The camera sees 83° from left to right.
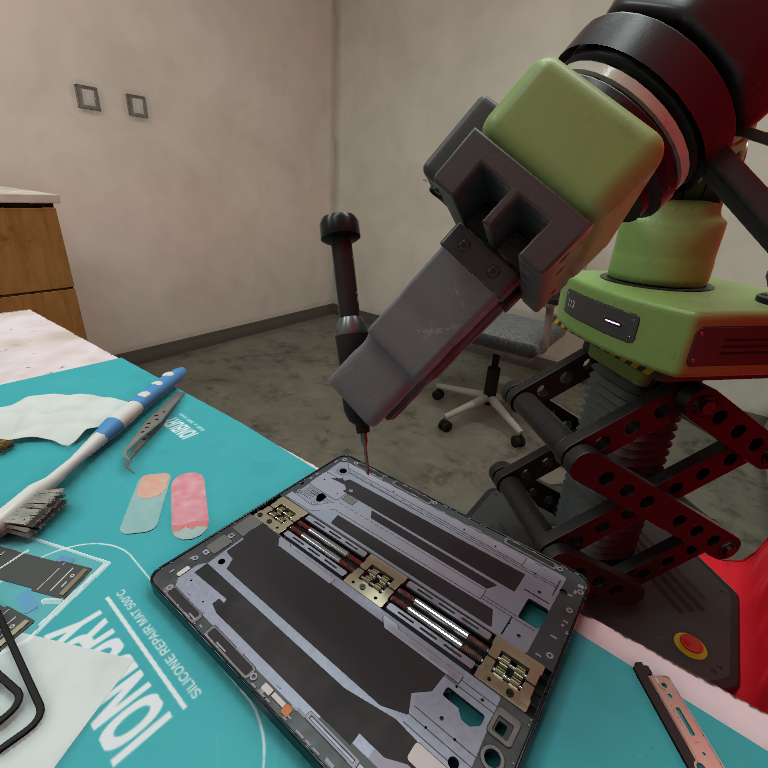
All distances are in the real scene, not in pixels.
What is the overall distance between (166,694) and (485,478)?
4.853ft

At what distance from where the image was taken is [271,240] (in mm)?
2734

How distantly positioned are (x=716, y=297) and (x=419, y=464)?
116.1 centimetres

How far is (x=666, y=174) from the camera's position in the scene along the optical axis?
144 millimetres

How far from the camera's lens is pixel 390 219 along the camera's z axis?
9.282 feet

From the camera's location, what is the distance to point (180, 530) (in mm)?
222

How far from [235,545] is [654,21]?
255mm

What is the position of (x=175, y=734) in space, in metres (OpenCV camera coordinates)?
(-0.069, 0.115, 0.142)

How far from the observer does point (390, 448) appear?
1.688m

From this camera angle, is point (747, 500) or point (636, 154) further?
point (747, 500)

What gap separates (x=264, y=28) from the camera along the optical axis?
2.302m

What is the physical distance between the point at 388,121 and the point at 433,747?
302.5 cm

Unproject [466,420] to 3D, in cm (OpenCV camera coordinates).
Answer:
(36.9, 16.3, 193.0)

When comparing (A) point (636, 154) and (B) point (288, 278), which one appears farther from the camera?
(B) point (288, 278)

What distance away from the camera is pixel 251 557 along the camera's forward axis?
20.3cm

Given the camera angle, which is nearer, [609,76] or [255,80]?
[609,76]

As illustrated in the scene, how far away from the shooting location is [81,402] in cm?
32.9

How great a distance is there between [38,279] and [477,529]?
165.0 cm

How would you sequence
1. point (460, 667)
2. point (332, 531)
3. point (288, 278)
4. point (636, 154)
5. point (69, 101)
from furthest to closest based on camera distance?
point (288, 278), point (69, 101), point (332, 531), point (460, 667), point (636, 154)

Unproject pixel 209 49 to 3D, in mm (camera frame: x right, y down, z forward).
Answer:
(-855, -1640, 2114)

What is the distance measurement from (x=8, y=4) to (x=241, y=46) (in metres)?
0.999

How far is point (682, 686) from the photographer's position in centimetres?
16.7

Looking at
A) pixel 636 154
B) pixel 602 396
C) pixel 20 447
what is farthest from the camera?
pixel 602 396
